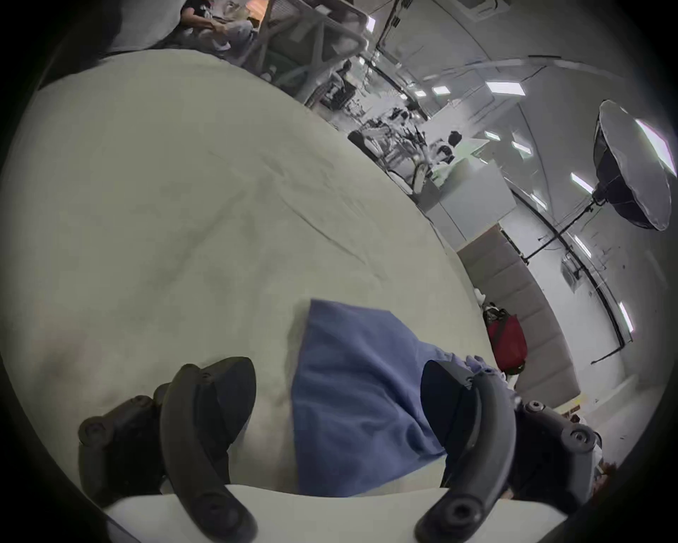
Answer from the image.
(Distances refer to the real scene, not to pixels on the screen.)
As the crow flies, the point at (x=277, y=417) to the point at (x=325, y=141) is twenty-three inches.
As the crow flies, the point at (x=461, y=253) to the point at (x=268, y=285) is fifty-four inches.
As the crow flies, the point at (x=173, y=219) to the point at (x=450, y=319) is nineteen inches.
